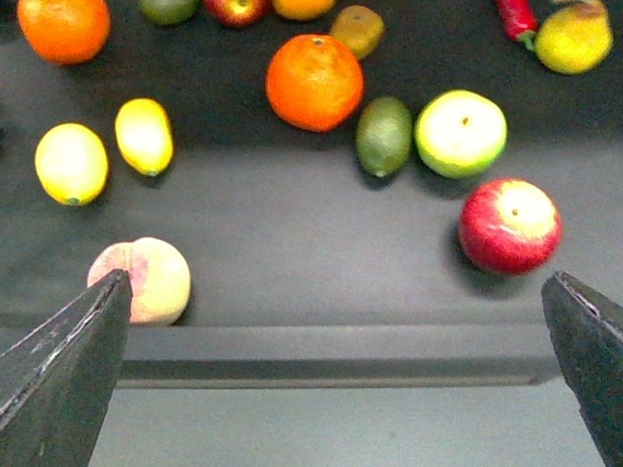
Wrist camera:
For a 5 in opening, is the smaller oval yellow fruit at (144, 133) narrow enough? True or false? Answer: True
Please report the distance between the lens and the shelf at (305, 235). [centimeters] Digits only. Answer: 48.5
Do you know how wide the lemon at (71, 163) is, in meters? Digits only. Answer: 0.068
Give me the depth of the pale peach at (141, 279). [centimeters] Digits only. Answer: 41.1
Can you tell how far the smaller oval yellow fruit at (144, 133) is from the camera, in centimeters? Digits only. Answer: 50.1
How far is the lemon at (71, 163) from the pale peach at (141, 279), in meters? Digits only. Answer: 0.146
